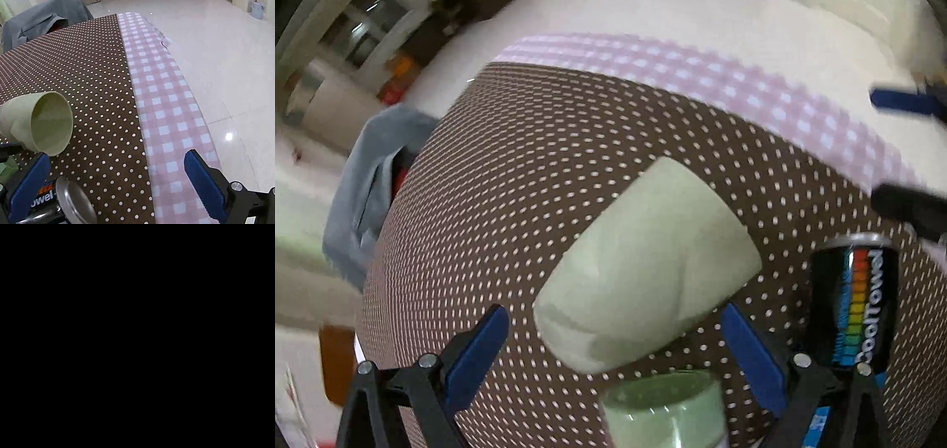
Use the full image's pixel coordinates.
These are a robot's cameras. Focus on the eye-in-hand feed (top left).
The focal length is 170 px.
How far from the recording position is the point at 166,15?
6.615ft

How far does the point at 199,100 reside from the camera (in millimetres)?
1126

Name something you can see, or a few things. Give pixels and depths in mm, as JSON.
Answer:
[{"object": "dotted brown tablecloth", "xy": [88, 67], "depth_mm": 306}, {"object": "glossy white tiled floor", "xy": [238, 51], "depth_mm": 1397}, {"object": "black-and-blue can", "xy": [59, 212], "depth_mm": 103}, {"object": "grey-draped chair", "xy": [42, 16], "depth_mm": 610}]

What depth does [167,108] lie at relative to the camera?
227 mm

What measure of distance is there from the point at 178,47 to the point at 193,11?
106.9cm

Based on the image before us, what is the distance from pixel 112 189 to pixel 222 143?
932 mm

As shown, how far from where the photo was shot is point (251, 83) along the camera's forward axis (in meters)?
1.150

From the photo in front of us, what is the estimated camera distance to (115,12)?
2352 millimetres

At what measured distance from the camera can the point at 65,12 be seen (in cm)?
61.5

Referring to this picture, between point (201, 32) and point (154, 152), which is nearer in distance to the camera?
point (154, 152)

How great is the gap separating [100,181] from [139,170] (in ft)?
0.151

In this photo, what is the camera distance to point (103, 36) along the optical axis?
1.233 feet

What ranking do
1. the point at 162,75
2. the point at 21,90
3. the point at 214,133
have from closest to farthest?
the point at 162,75, the point at 21,90, the point at 214,133

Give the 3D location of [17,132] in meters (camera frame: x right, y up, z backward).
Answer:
(-0.134, -0.025, -0.155)

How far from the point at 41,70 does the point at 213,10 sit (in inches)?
102.92

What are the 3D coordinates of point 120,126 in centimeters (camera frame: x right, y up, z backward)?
(-2.2, -1.9, -21.8)

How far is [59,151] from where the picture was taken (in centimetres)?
19.0

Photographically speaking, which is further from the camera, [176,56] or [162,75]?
[176,56]
